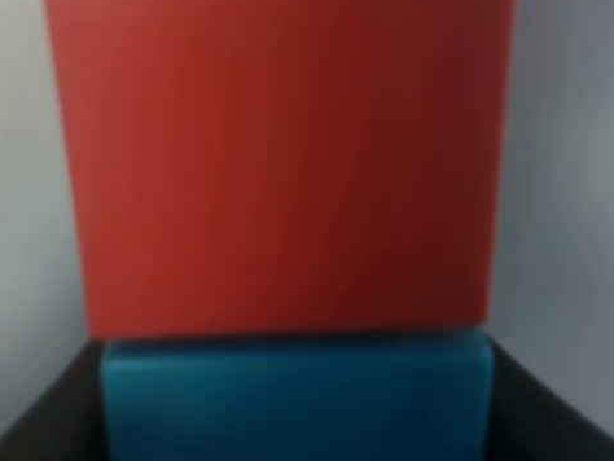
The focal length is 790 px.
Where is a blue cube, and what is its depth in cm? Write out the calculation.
Position in the image: (340, 399)
Edges: (104, 396), (488, 396)
Apparent size = 488 − 104 = 384 px
Real size ≈ 5.1 cm
Distance = focal length × real size ÷ apparent size = 790 × 5.1 ÷ 384 = 10.5 cm
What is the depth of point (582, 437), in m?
0.102
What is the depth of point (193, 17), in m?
0.085
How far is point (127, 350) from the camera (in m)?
0.105
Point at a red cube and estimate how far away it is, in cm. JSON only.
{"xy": [281, 60], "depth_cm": 8.7}
